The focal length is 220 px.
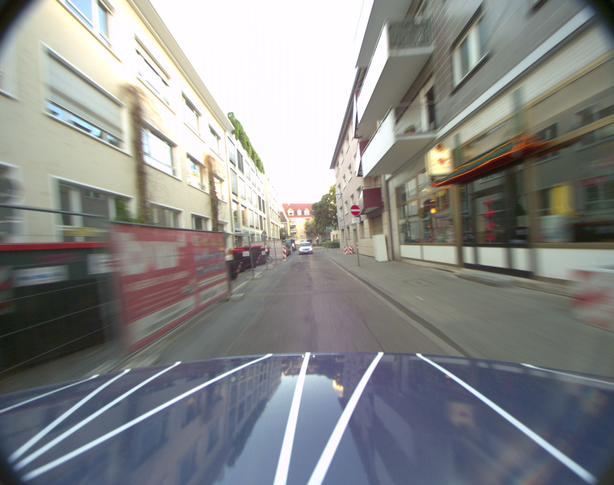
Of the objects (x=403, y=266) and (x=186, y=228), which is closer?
(x=403, y=266)

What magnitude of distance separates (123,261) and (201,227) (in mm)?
14728

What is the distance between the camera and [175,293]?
3.87 metres

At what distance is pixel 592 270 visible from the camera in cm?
346

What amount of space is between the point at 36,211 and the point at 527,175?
11.8 metres

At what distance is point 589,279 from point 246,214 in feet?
87.4

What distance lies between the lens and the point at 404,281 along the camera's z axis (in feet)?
23.6

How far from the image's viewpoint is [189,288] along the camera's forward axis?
14.1ft

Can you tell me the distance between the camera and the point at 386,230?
463 inches

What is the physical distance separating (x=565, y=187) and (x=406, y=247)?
5956 mm

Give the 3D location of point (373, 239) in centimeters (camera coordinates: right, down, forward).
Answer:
(433, -34, 1435)

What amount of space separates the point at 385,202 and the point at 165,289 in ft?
35.7

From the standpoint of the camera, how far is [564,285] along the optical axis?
152 inches

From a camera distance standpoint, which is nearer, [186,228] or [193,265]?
[193,265]

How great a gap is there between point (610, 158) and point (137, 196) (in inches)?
564

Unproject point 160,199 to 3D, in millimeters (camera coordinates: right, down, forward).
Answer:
(-7461, -2265, 10912)

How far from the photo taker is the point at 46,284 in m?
2.87

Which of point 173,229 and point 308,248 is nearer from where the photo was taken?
point 173,229

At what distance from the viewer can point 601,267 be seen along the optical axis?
132 inches

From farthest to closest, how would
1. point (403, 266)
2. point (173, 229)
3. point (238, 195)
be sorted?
point (238, 195), point (173, 229), point (403, 266)

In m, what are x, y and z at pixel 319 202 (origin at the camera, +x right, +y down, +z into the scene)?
(2.33, -8.76, 44.22)

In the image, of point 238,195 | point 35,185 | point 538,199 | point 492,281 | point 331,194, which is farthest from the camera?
point 331,194

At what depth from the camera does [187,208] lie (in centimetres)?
1331
